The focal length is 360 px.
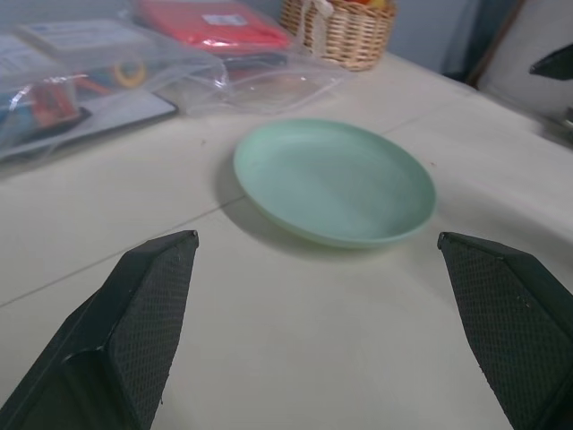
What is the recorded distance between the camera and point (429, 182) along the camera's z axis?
34.0 cm

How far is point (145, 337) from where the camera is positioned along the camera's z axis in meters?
0.07

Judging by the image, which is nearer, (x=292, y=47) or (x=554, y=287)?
(x=554, y=287)

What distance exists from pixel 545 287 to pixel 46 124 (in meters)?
0.39

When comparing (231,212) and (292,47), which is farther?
(292,47)

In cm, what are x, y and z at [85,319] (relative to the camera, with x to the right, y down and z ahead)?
(-3.5, 1.8, 6.2)

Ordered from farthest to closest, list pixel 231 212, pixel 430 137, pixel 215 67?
pixel 430 137 > pixel 215 67 > pixel 231 212

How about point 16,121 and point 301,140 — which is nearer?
point 16,121

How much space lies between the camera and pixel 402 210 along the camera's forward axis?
324 mm

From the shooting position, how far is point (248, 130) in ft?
1.33

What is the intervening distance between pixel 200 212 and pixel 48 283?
0.12 m

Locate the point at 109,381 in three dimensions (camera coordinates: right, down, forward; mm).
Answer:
(-29, 27, 58)

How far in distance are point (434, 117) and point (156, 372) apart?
0.54m

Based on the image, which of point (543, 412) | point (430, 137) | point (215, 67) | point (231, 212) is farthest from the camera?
point (430, 137)

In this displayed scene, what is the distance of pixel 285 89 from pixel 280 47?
7.2 cm

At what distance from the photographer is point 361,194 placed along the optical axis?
33.5 cm

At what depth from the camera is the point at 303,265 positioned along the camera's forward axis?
26.4 cm

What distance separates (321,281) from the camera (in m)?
0.26

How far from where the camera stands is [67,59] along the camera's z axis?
350 mm

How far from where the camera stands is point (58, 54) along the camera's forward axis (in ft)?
1.15

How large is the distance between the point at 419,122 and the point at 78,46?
16.88 inches

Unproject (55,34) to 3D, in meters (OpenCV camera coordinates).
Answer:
(-0.254, -0.201, 0.385)

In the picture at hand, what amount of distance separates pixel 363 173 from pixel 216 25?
299 mm
